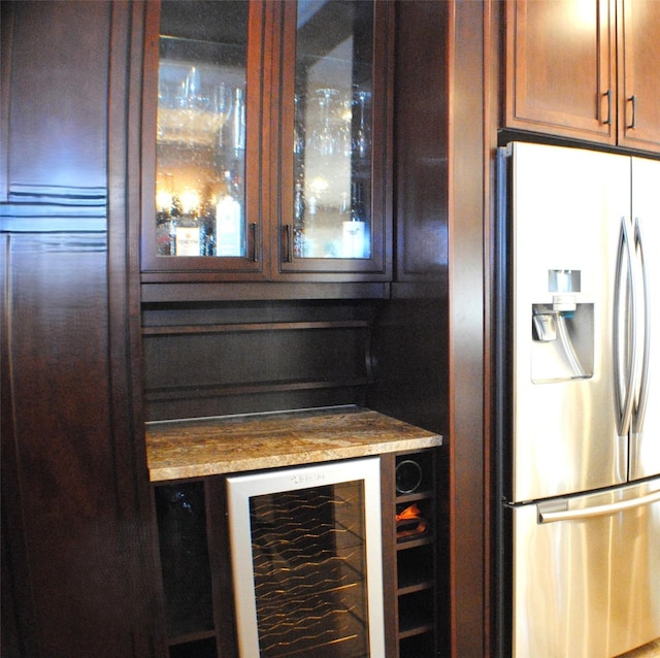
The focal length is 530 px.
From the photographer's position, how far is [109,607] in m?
1.40

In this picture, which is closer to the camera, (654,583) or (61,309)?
(61,309)

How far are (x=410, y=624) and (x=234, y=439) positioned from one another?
0.83m

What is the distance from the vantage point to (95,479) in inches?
54.2

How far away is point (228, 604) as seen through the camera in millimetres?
1441

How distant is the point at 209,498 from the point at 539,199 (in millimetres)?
1297

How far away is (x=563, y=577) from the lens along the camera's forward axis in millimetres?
1705

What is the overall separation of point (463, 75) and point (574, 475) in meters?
1.30

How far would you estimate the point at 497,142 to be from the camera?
5.51 feet

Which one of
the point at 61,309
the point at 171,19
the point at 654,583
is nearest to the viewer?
the point at 61,309

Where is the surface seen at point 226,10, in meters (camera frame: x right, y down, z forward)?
(-0.32, -0.99, 1.65)

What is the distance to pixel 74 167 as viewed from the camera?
135 cm

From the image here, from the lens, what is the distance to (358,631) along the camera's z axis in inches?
63.5

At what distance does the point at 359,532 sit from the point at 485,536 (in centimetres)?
41

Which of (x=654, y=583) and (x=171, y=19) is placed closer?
(x=171, y=19)

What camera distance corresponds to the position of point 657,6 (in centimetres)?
188

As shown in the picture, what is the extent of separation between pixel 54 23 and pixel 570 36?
5.06 ft

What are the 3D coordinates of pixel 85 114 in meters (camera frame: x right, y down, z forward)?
(-0.63, -0.55, 1.36)

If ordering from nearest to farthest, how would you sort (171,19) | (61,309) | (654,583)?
(61,309), (171,19), (654,583)

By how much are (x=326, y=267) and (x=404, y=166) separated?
44cm

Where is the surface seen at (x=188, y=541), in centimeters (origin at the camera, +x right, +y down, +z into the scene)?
(-40, 61, 151)

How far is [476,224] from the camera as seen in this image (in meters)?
1.62
